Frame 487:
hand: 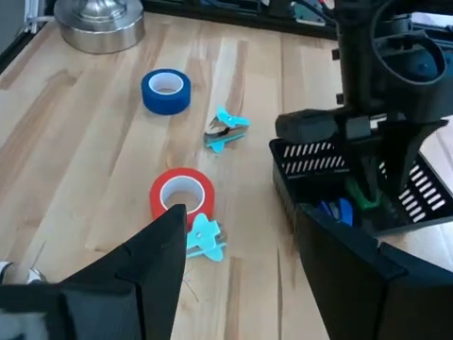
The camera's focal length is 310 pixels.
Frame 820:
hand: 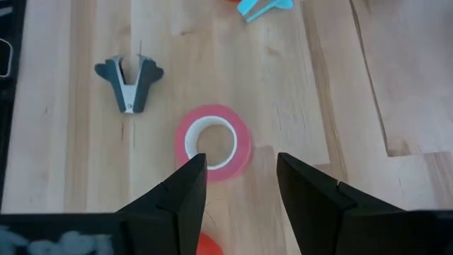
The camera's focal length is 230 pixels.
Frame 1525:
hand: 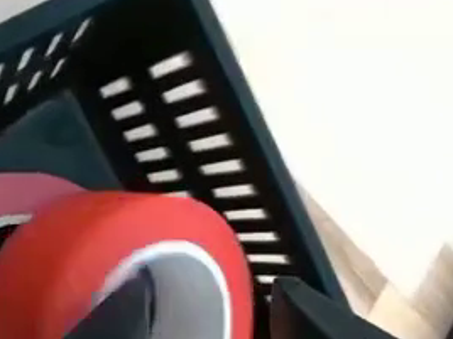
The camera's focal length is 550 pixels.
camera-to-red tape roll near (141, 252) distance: 109 mm
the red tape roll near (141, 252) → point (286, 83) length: 108 mm
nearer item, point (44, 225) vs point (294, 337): Point (294, 337)
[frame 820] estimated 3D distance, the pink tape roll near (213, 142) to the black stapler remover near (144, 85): 83 mm
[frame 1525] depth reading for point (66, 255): 102 mm
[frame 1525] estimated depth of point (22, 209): 120 mm
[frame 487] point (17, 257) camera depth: 257 mm
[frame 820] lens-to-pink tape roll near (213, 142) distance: 207 mm
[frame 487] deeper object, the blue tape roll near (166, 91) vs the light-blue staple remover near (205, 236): The blue tape roll
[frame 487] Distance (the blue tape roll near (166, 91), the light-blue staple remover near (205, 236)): 207 mm
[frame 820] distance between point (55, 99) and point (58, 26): 90 mm
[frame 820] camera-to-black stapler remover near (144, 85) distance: 215 mm
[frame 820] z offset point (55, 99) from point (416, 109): 62 mm
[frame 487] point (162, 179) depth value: 292 mm
